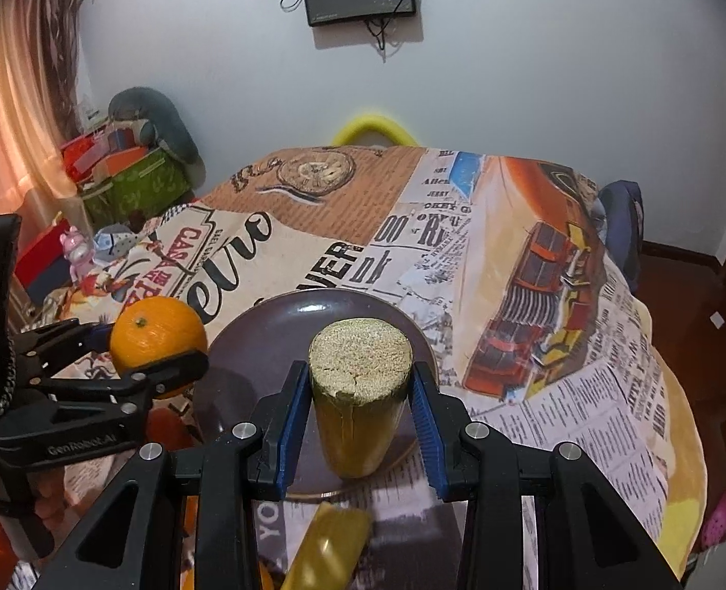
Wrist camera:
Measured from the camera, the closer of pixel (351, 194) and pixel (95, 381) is pixel (95, 381).
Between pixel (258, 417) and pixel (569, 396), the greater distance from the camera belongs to pixel (569, 396).
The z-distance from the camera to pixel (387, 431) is 122 millimetres.
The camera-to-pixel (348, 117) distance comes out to 1136 millimetres.
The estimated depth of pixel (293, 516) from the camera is 170 millimetres.
